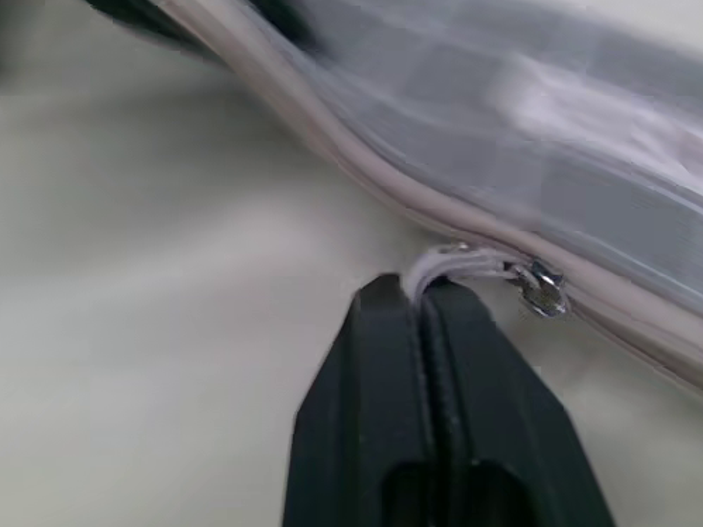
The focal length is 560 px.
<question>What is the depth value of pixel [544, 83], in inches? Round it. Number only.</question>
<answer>6</answer>
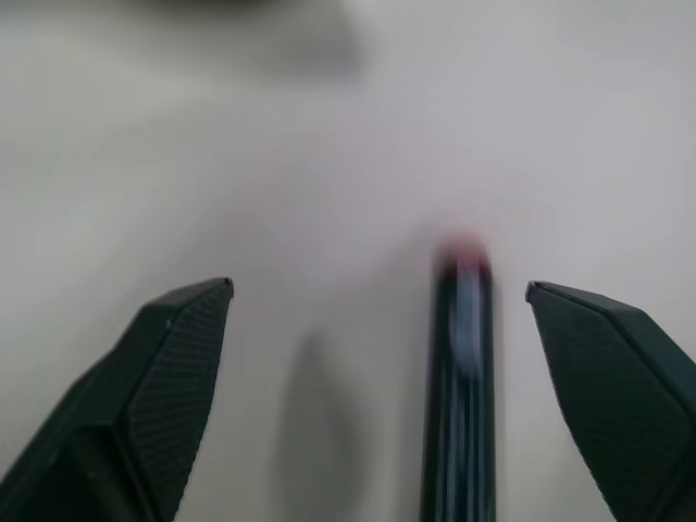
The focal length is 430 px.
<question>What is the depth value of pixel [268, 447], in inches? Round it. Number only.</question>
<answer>4</answer>
